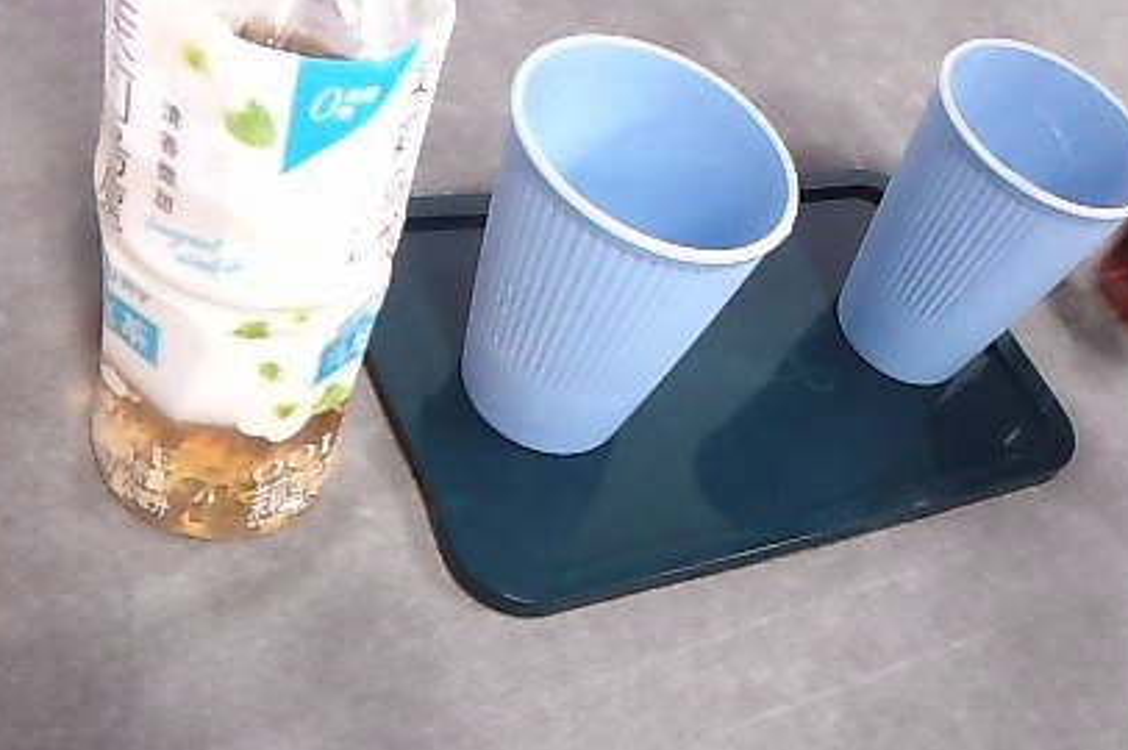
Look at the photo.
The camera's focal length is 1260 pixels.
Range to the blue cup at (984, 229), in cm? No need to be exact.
The camera is 42 centimeters from the blue cup at (984, 229).
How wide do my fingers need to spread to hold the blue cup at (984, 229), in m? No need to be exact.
Around 0.07 meters across.
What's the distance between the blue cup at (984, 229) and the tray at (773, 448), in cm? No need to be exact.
My estimate is 10 centimeters.
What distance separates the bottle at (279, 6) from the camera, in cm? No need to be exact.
The camera is 23 centimeters from the bottle at (279, 6).
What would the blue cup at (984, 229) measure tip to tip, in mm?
Around 121 millimeters long.
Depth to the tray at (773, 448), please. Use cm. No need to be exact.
44 centimeters from the camera.
